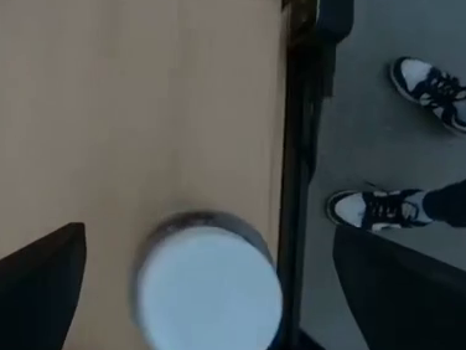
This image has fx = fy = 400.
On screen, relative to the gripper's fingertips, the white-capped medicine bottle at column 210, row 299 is lower.
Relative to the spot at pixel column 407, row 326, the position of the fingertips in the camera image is higher.
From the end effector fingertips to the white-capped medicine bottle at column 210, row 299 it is 4.3 centimetres.
